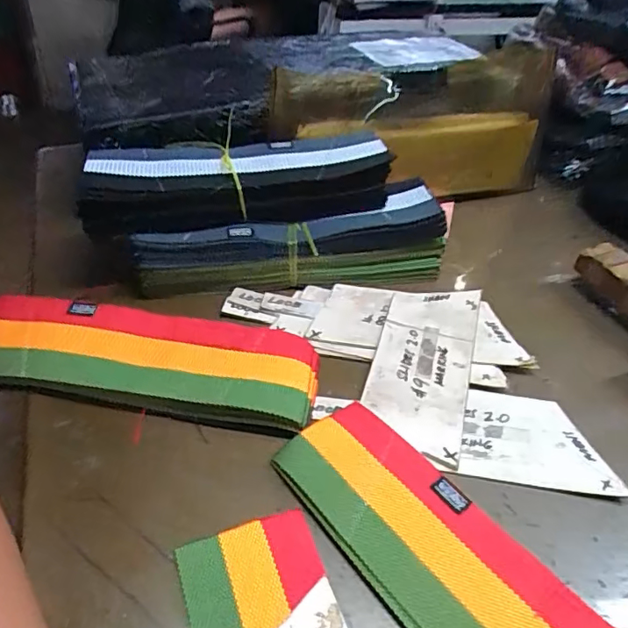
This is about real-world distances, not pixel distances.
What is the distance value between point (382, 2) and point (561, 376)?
1361 millimetres

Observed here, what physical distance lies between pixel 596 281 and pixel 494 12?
137.0cm

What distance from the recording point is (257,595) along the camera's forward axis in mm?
289

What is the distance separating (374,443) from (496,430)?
0.095 meters

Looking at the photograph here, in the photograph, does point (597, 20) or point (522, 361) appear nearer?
point (522, 361)

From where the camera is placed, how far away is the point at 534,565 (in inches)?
12.08

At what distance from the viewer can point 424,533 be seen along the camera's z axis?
314 mm

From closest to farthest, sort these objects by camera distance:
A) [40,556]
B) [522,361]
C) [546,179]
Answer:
1. [40,556]
2. [522,361]
3. [546,179]

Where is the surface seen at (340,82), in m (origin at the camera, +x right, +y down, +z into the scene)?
(0.028, -0.248, 0.564)

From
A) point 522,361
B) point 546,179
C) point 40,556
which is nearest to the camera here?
point 40,556

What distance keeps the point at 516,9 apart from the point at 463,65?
4.007 ft

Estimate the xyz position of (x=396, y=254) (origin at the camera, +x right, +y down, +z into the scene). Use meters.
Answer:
(0.078, -0.056, 0.501)

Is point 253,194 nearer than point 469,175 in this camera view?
Yes

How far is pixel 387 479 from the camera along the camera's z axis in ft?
1.116

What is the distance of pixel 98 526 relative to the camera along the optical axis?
319mm

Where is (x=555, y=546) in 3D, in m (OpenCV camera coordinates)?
(0.148, 0.143, 0.330)

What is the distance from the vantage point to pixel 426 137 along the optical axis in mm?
582

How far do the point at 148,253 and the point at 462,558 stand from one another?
33.6cm

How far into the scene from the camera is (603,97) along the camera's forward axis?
61.4cm

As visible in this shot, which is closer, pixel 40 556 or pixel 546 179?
pixel 40 556

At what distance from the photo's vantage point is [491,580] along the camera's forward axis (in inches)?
11.68

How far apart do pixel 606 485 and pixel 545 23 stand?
2.013 feet

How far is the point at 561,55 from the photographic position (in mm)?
656
